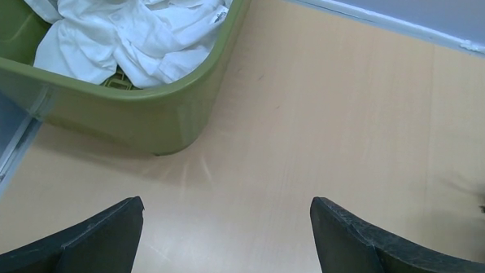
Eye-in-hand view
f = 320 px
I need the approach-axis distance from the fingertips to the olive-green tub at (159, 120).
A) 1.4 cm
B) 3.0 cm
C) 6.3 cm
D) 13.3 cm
D

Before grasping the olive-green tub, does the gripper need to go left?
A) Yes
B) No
A

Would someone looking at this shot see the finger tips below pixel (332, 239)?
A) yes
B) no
B

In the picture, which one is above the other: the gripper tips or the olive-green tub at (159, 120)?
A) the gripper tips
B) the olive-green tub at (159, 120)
B

